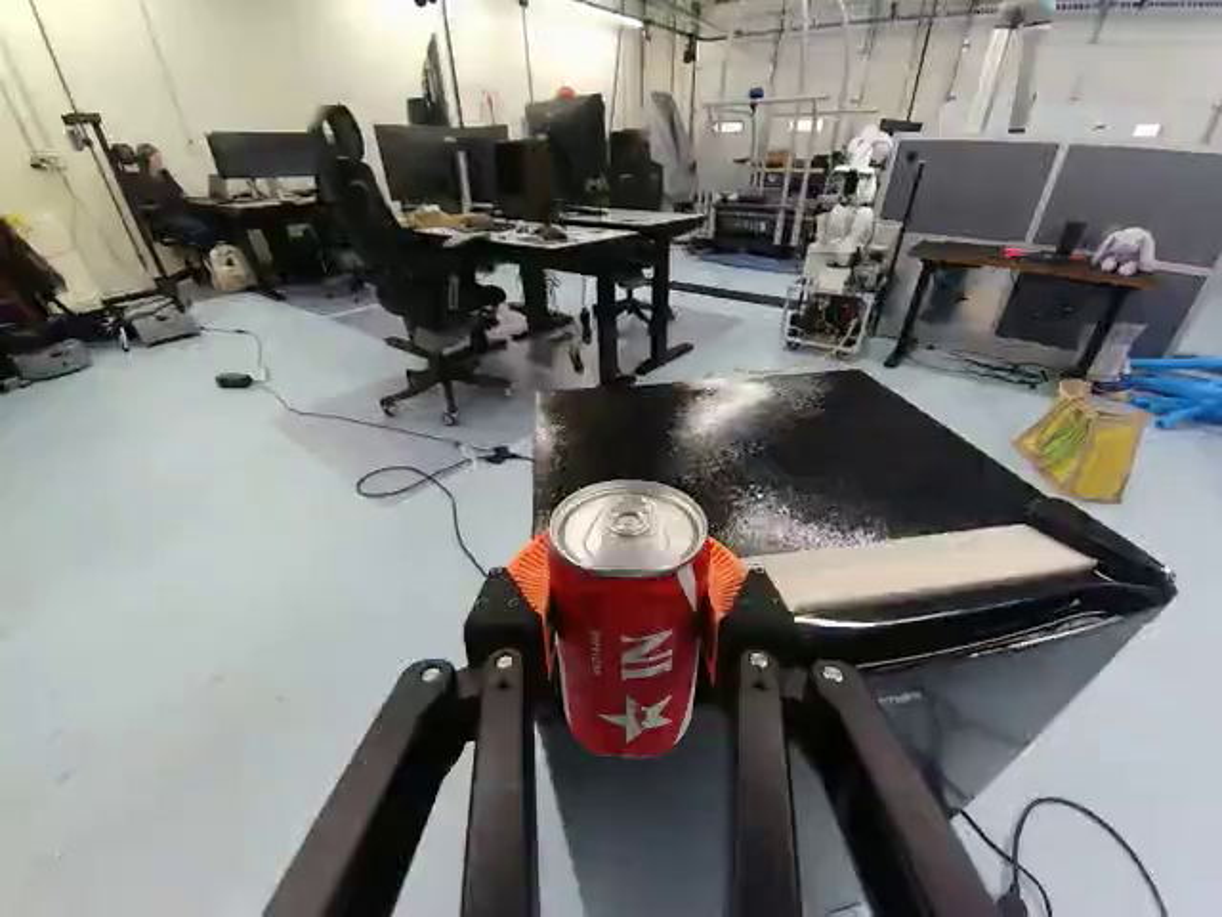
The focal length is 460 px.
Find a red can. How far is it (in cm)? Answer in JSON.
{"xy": [631, 539], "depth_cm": 16.0}
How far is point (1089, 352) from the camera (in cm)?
237.1
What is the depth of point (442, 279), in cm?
182.8
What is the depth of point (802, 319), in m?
2.90
